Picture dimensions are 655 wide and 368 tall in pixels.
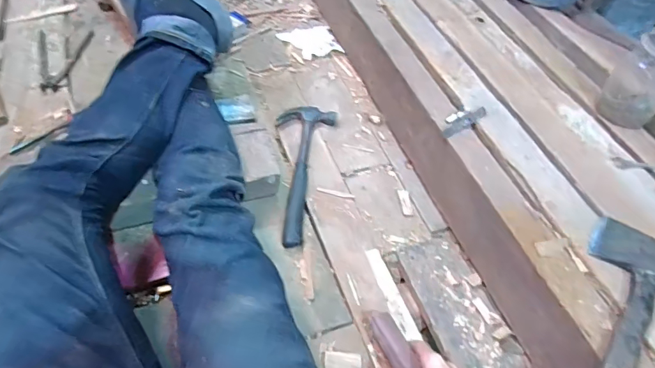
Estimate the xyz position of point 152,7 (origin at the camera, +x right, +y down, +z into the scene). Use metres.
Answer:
(-0.348, -0.351, 0.804)

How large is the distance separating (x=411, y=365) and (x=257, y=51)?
79.7 cm

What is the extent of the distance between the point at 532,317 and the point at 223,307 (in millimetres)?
468

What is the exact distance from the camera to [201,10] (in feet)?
2.64

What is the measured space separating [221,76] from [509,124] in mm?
627

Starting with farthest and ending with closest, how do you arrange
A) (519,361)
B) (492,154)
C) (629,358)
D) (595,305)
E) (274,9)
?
(274,9), (492,154), (519,361), (595,305), (629,358)

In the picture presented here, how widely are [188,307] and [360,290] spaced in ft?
1.06

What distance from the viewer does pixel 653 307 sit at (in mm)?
579

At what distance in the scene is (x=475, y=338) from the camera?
677 mm

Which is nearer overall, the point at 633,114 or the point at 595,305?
the point at 595,305

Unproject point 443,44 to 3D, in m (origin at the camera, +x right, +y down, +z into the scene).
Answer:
(0.254, -0.310, 0.935)

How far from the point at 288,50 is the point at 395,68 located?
328 mm

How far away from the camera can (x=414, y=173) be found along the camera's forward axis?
33.83 inches

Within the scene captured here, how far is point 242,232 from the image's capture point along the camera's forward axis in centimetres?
51.1

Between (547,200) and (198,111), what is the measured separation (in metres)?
0.58

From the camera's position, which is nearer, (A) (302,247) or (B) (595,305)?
(B) (595,305)

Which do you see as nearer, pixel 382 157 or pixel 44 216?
pixel 44 216

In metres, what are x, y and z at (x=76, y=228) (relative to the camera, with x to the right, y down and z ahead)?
(-0.297, 0.052, 0.484)

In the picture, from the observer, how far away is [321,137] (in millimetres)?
887

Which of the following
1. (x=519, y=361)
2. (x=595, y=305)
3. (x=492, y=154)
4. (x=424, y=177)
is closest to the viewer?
(x=595, y=305)

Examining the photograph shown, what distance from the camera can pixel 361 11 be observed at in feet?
3.14

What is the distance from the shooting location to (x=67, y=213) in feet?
1.58

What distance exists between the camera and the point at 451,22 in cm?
99.2
